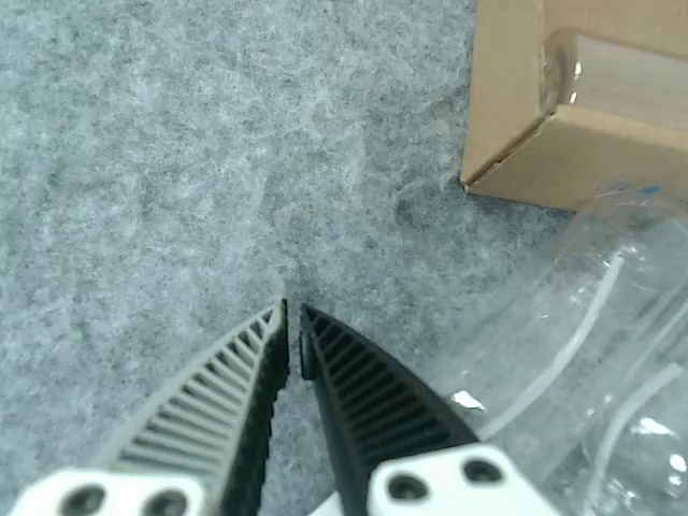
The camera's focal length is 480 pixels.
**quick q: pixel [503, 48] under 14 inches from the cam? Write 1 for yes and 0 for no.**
1

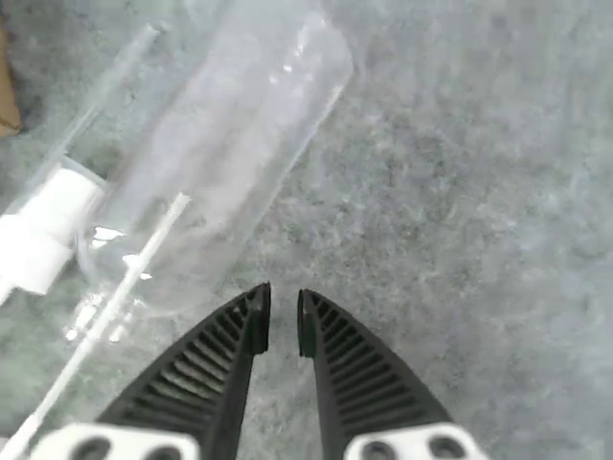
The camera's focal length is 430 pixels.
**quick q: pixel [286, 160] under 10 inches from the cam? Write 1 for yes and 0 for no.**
1

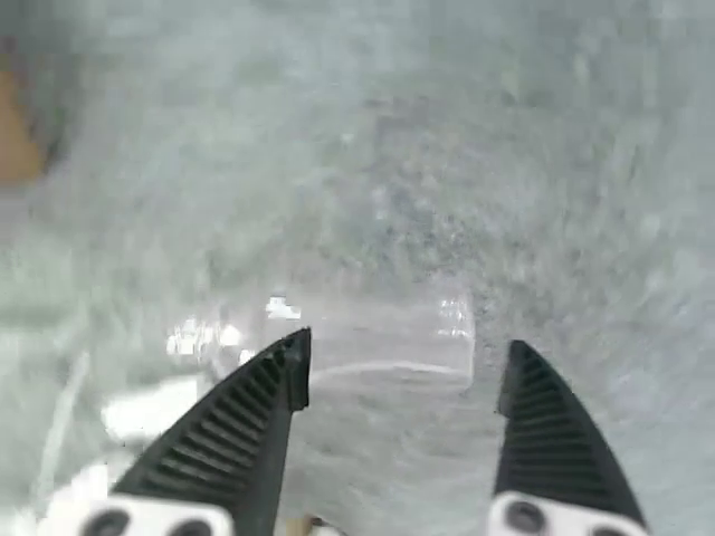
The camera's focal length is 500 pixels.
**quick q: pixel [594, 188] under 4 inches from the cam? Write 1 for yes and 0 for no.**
0

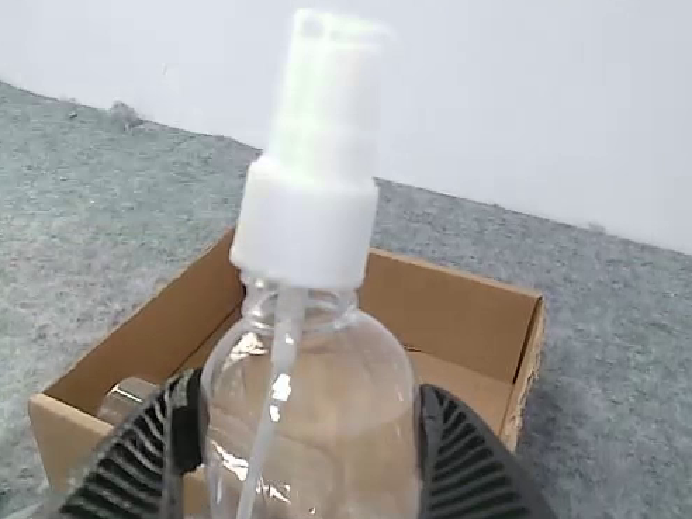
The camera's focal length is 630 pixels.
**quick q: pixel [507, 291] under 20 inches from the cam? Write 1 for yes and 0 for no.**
1

